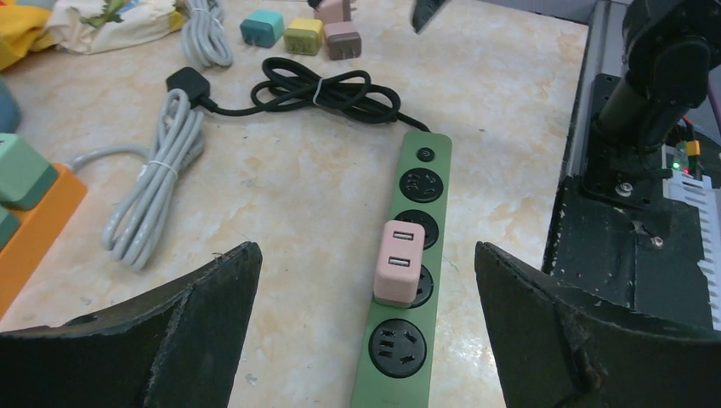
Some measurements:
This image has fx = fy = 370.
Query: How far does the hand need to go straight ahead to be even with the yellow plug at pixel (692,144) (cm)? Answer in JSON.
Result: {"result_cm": 21.2}
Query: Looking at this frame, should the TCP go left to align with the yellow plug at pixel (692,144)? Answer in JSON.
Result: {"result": false}
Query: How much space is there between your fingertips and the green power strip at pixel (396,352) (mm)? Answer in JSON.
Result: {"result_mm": 110}
